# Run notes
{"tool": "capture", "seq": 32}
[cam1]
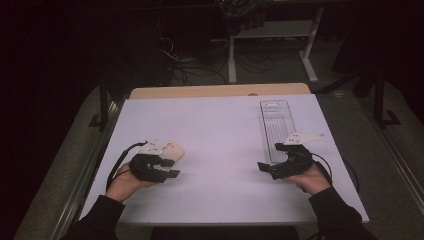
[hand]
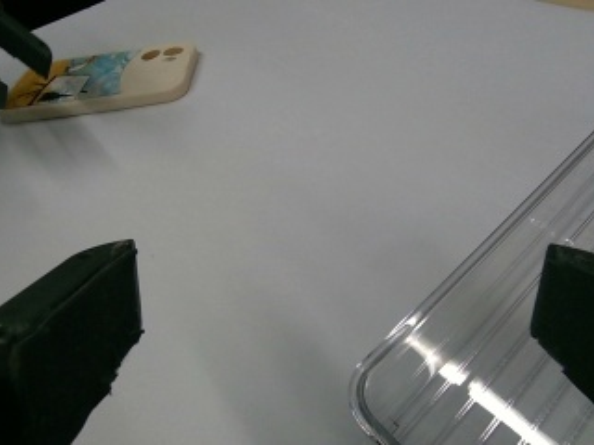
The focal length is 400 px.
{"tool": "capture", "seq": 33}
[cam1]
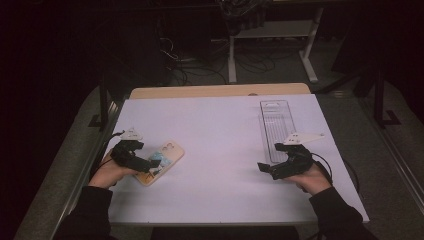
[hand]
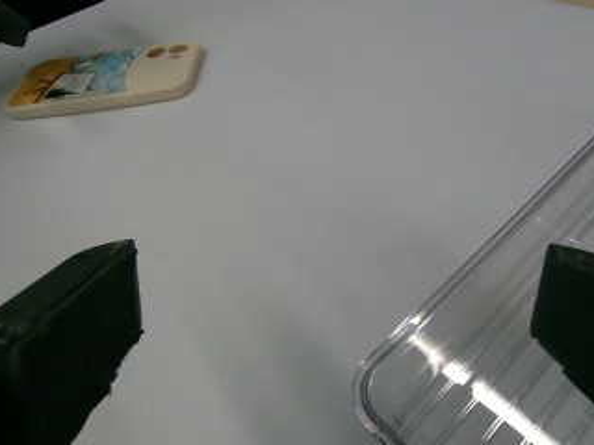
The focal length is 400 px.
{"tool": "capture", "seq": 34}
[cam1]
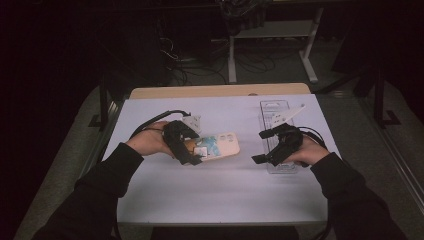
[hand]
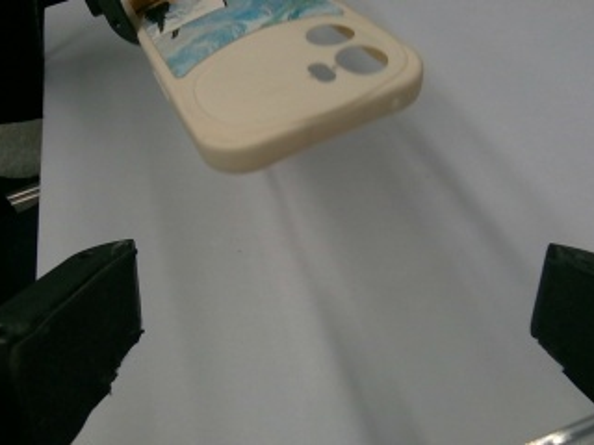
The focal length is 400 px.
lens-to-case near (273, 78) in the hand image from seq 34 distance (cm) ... 13.5
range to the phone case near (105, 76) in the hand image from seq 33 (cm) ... 34.0
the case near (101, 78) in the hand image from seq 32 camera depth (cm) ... 34.0
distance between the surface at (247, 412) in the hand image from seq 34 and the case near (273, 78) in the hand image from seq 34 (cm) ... 15.8
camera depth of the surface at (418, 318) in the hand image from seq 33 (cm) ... 18.1
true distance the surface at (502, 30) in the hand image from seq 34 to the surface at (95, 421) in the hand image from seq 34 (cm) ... 37.9
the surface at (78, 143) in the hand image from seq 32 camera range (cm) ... 30.4
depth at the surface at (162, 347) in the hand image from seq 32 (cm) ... 19.2
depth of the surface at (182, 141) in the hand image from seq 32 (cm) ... 28.4
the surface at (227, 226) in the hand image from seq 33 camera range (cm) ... 23.1
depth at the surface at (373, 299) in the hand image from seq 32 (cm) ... 19.0
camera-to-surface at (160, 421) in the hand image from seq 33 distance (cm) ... 17.1
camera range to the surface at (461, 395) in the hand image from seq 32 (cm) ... 15.9
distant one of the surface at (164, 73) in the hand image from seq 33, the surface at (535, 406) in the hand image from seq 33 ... surface at (164, 73) in the hand image from seq 33
